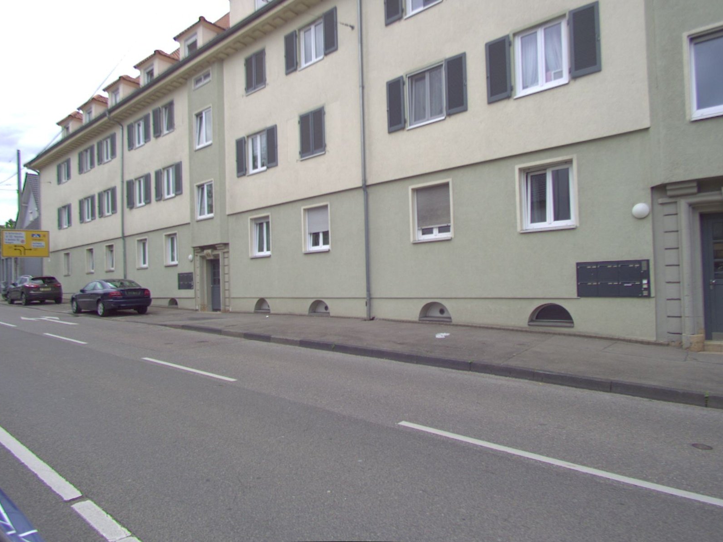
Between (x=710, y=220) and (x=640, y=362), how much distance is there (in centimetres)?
327

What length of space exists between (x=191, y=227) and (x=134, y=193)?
6.23 meters

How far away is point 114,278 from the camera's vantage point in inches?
940

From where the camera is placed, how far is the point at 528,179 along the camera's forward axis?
409 inches

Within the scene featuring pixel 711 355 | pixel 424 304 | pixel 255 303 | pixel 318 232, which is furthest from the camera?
pixel 255 303

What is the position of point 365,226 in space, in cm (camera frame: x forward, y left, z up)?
(1274, -10, 121)

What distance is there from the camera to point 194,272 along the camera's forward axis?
1884 centimetres

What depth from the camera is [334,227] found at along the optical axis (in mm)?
13724

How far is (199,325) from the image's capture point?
1424cm

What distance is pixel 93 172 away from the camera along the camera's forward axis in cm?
2545

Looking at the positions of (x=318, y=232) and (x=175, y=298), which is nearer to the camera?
(x=318, y=232)

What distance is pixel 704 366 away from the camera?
22.7 feet

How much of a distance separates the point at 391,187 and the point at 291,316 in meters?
5.53

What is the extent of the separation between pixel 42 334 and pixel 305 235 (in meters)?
8.40

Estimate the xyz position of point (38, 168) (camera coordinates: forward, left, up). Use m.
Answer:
(30.49, 22.35, 6.88)

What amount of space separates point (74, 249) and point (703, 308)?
100ft

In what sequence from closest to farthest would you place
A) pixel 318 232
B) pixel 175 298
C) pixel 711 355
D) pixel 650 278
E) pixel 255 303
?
pixel 711 355 < pixel 650 278 < pixel 318 232 < pixel 255 303 < pixel 175 298

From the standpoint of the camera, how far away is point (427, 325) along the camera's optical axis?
11.6 meters

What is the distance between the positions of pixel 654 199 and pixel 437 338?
491 centimetres

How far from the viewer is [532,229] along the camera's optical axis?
1021 cm

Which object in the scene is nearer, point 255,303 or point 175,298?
point 255,303

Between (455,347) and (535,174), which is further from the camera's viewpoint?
(535,174)

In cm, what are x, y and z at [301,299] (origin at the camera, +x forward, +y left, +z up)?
(1467, 198, -89)
